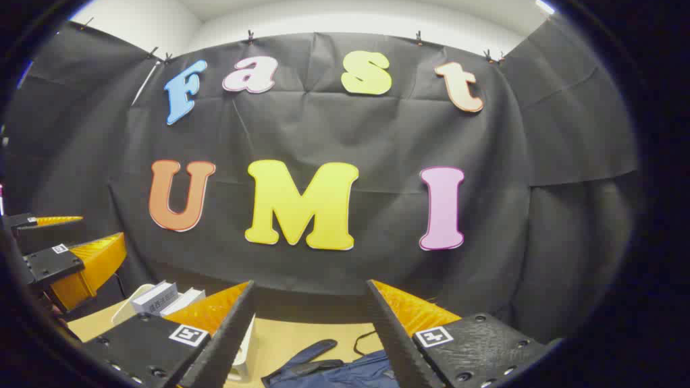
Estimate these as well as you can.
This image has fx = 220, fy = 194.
Find the depth of the wooden table at [286, 340]. Roughly is fine. Tell me briefly. Answer: Roughly 21 inches from the viewpoint.
Find the depth of the spot at pixel [258, 121]. Roughly is fine. Tell me briefly. Answer: Roughly 26 inches from the viewpoint.
Find the depth of the spot at pixel [279, 231]. Roughly is fine. Tell me briefly. Answer: Roughly 25 inches from the viewpoint.
Find the depth of the books at [156, 297]. Roughly is fine. Tell me briefly. Answer: Roughly 11 inches from the viewpoint.
Find the depth of the spot at pixel [224, 186]. Roughly is fine. Tell me briefly. Answer: Roughly 26 inches from the viewpoint.
Find the depth of the spot at pixel [470, 310]. Roughly is fine. Tell me briefly. Answer: Roughly 26 inches from the viewpoint.
Work out how far the spot at pixel [147, 281] is from the camera's viewpoint. Roughly is fine. Tell me briefly. Answer: Roughly 20 inches.
Distance of the spot at pixel [463, 74] from the lens? Roughly is fine. Tell me briefly. Answer: Roughly 25 inches from the viewpoint.
